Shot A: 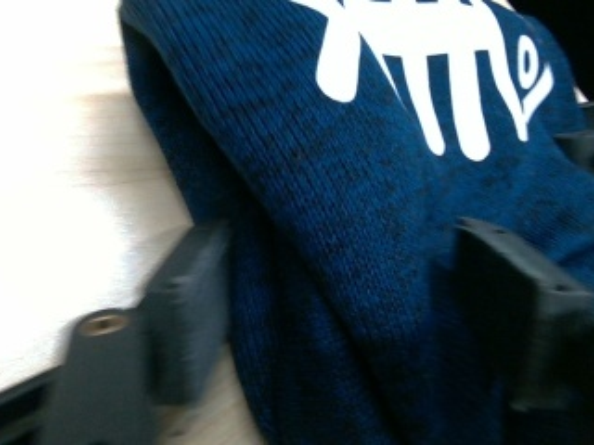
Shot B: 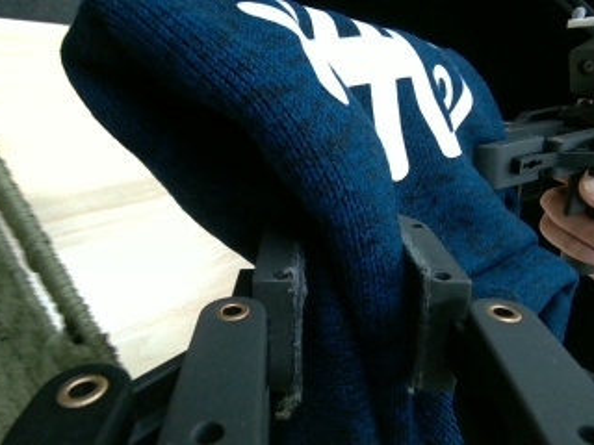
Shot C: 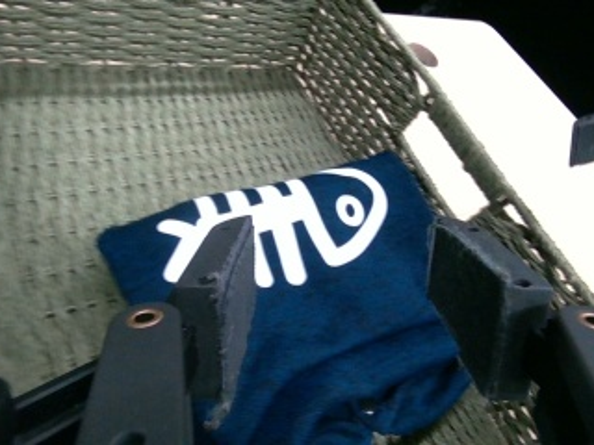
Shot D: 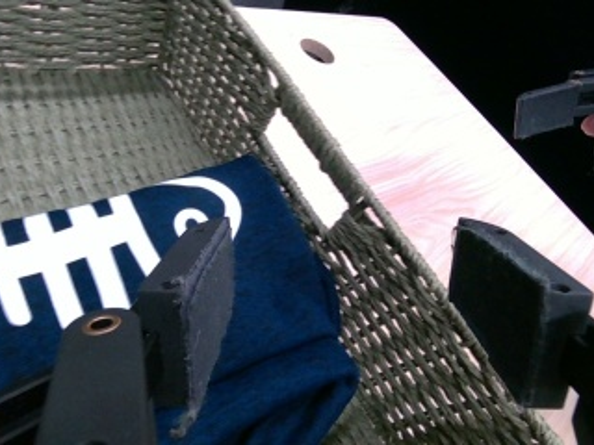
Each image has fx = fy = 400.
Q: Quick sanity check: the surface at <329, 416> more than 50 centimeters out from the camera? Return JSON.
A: {"value": false}
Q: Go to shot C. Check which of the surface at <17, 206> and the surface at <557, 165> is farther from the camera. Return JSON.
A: {"value": "surface at <557, 165>"}
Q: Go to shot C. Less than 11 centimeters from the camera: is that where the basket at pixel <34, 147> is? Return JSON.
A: {"value": false}
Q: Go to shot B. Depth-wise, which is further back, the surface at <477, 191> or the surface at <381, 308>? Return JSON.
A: {"value": "surface at <477, 191>"}
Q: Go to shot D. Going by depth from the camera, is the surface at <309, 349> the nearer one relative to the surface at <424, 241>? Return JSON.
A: {"value": true}
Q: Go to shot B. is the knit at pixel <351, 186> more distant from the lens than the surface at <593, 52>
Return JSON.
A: {"value": false}
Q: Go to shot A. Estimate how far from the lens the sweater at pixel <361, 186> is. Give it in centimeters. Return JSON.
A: {"value_cm": 7.7}
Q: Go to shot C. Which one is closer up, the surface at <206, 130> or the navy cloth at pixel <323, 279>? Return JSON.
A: {"value": "navy cloth at pixel <323, 279>"}
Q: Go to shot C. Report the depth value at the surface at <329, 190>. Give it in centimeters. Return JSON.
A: {"value_cm": 25.6}
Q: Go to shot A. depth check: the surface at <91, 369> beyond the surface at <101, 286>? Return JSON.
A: {"value": false}
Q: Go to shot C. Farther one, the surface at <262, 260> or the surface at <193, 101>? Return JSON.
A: {"value": "surface at <193, 101>"}
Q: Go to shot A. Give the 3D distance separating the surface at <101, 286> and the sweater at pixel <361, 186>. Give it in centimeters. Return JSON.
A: {"value_cm": 6.5}
